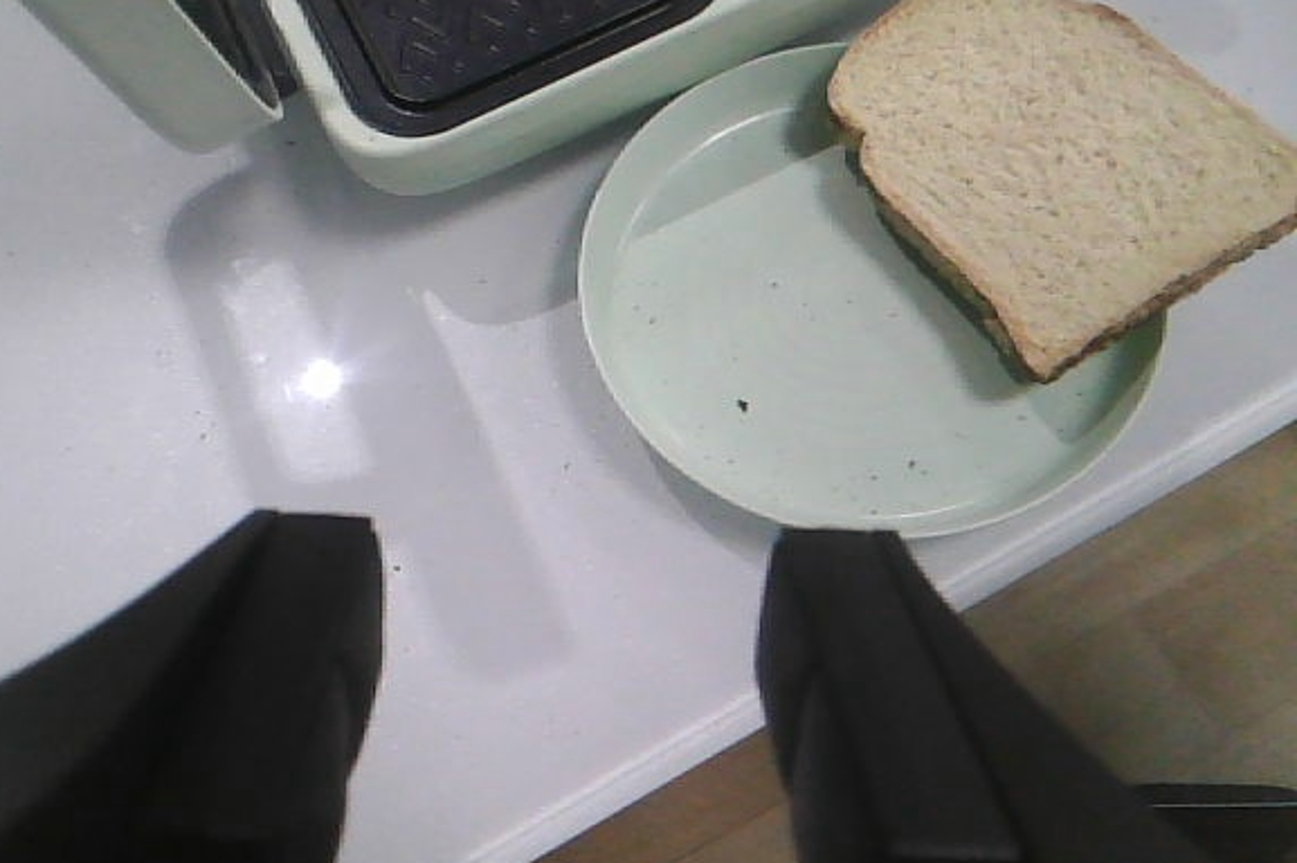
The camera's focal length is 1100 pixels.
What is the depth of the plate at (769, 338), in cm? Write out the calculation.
Real span ≈ 18.0 cm
Edges: (627, 144), (1041, 497)
Span in the image = √((1041 - 627)² + (497 - 144)²) = 544 px
Depth = focal length × real span / span in the image = 1100 × 18.0 / 544 = 36.4 cm
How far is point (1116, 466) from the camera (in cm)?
35.4
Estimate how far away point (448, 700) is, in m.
0.342
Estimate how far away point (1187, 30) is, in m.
0.428
